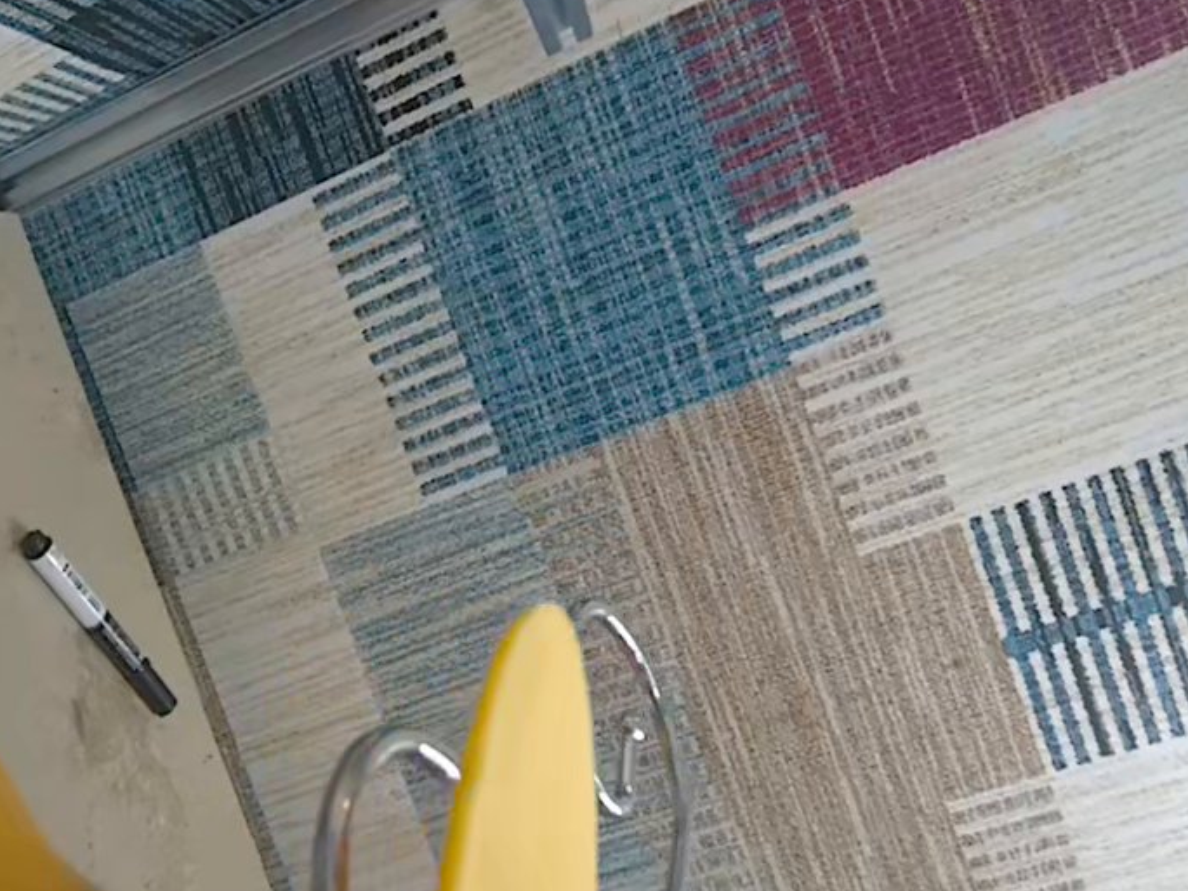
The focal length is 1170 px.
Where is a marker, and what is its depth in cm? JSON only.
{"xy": [37, 542], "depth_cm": 64.5}
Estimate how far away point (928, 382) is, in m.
0.709
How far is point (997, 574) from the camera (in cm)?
71.5
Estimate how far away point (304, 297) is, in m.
0.787
